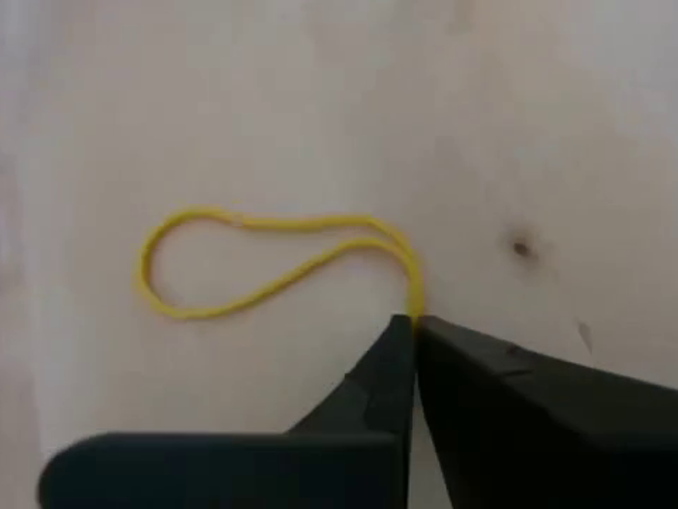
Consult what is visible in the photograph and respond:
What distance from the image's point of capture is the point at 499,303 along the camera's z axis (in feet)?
0.309

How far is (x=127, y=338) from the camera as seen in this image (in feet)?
0.347

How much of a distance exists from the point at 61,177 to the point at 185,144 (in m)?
0.032

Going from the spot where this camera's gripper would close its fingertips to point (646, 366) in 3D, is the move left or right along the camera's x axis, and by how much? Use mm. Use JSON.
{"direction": "right", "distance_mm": 44}

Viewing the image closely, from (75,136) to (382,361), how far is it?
0.096m

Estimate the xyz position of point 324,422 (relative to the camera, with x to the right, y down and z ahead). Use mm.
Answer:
(-2, 22, 61)

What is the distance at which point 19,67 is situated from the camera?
0.411 ft

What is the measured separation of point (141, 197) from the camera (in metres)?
0.112

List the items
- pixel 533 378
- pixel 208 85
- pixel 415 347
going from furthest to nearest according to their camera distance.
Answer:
pixel 208 85 > pixel 415 347 > pixel 533 378

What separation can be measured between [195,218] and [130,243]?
16 millimetres

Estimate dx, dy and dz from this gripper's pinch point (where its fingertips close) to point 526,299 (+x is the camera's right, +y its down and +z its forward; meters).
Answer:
(0.021, -0.010, -0.014)

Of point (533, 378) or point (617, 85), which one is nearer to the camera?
point (533, 378)

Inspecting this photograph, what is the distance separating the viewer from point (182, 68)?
0.388ft

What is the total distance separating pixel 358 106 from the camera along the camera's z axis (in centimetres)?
10.9

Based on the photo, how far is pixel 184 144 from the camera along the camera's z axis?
11.3cm

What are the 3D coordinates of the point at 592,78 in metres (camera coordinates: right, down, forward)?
(0.059, -0.041, 0.102)

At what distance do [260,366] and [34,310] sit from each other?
0.182 feet

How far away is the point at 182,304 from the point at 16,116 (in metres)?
0.069

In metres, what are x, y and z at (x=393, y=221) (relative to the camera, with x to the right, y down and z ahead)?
(0.012, -0.007, 0.102)

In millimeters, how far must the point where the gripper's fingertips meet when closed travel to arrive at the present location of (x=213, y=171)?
61

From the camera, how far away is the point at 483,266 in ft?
0.317

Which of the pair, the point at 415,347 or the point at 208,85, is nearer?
the point at 415,347

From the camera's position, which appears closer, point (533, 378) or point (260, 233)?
point (533, 378)

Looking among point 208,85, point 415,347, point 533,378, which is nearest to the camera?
point 533,378

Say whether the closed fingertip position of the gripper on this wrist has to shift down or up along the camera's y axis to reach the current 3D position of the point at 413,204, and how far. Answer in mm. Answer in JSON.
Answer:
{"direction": "up", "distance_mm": 30}

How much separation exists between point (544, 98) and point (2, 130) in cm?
13.5

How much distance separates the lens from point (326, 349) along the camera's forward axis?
3.87 inches
